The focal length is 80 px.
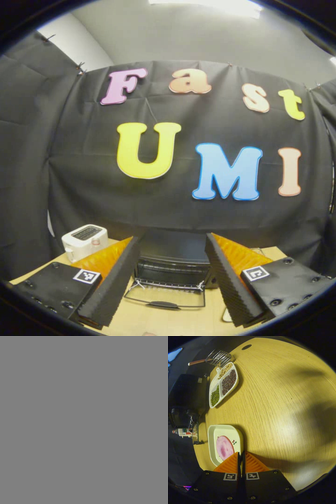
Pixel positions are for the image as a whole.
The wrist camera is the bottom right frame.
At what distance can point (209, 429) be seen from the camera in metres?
0.204

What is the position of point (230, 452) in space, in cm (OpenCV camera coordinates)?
(-4.8, 8.7, 15.7)

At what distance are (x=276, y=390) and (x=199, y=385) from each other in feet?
1.131

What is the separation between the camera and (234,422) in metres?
0.160

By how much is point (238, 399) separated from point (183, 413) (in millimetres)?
251

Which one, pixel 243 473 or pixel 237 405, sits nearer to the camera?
pixel 243 473

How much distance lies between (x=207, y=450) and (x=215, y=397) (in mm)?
297

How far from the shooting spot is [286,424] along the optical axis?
0.306ft

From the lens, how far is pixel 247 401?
0.138 metres

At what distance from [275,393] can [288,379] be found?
0.036 metres

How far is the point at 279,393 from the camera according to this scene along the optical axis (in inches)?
3.90

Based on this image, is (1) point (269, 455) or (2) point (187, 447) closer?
(1) point (269, 455)

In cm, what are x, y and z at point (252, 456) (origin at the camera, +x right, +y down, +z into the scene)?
(0.4, 7.1, 11.3)

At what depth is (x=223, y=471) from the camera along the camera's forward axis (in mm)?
67

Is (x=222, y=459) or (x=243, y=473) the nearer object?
(x=243, y=473)

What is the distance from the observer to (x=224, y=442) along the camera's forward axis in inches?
6.88

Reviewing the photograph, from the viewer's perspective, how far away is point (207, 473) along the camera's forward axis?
0.165ft
